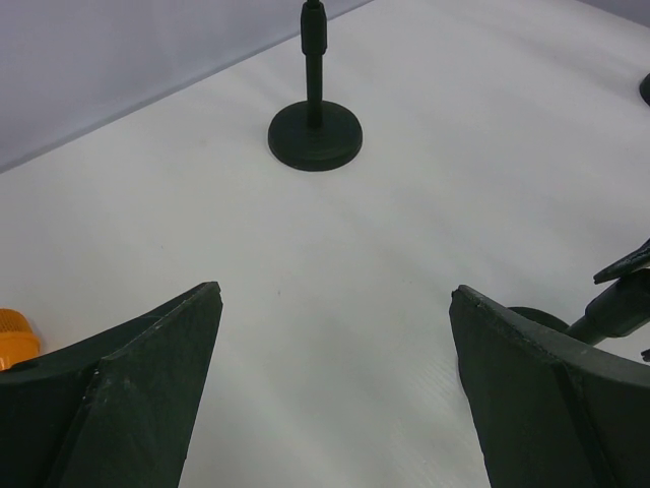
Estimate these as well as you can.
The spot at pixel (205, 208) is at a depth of 40.5 centimeters.
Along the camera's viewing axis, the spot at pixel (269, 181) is 42.8 centimeters out.
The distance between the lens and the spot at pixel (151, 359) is 9.6 centimeters.
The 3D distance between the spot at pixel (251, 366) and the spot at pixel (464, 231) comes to 23.9 centimeters.
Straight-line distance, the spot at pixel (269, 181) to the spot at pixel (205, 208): 7.3 centimeters.
